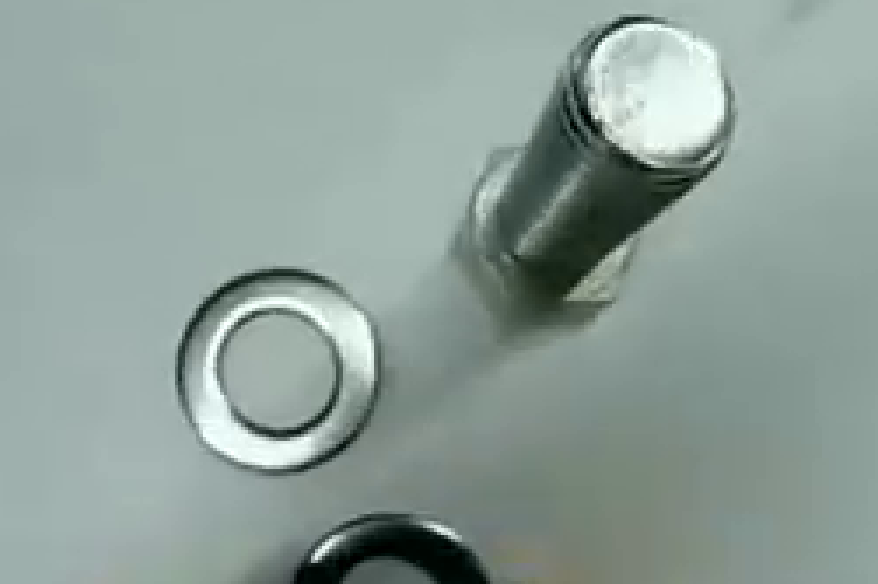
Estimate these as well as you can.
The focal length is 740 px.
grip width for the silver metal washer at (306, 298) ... 3.6 cm.
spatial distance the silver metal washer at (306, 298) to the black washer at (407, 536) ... 4.7 cm.
